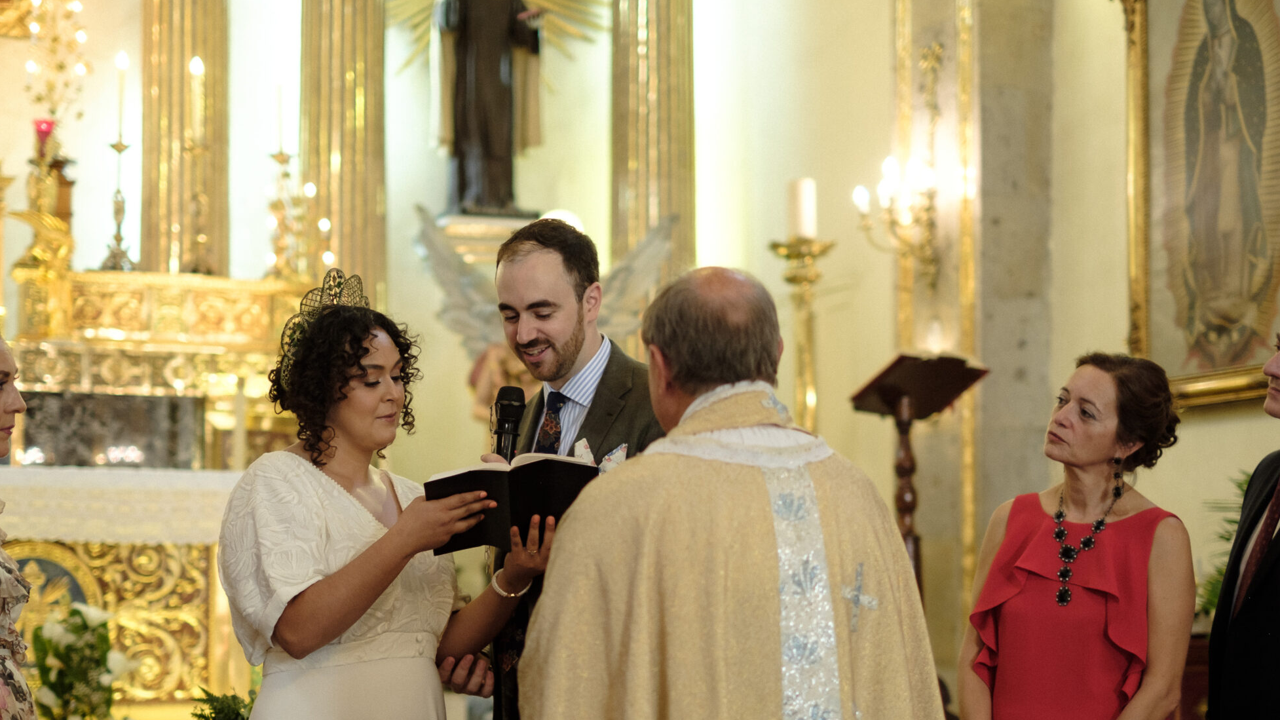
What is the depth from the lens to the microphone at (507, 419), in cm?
260.2
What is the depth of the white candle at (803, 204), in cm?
804.7
